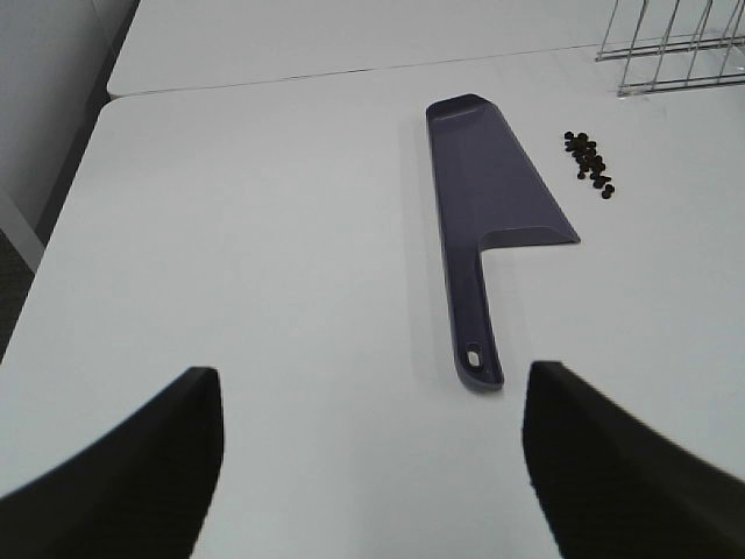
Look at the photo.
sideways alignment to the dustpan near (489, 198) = Right: 10.7 centimeters
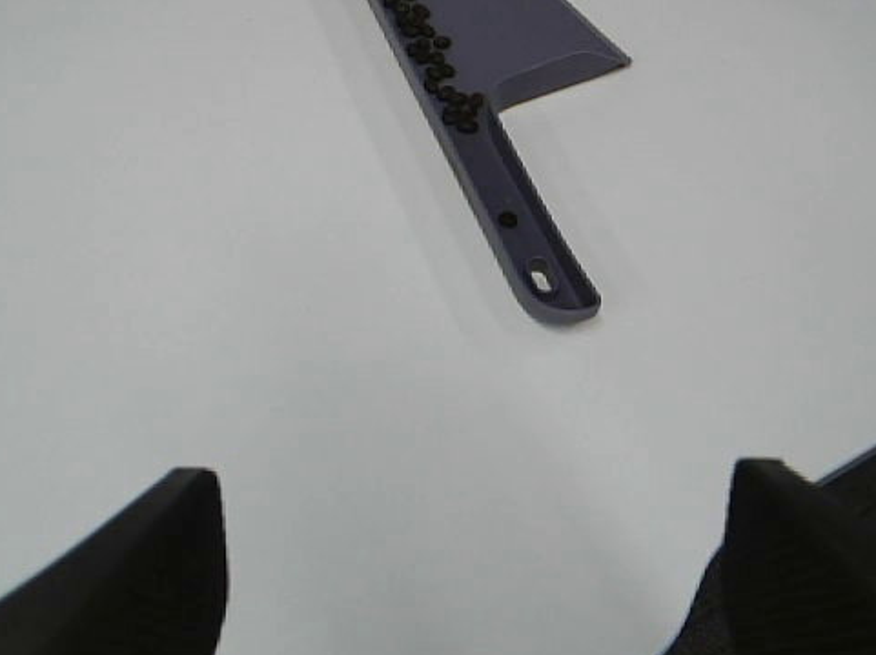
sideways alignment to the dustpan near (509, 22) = Right: 2.6 centimeters
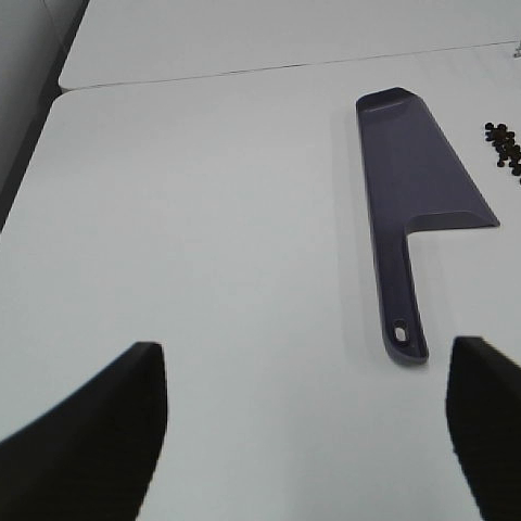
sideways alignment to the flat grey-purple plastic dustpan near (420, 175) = Right: 11.4 centimeters
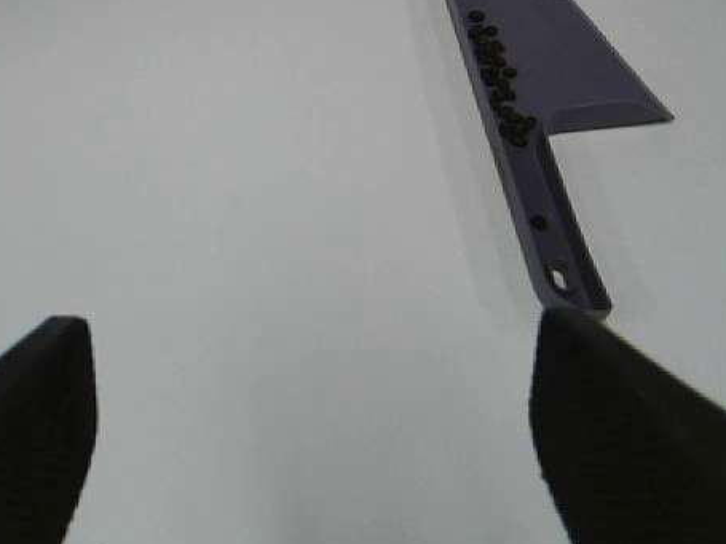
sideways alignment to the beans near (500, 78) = Right: 12.6 centimeters
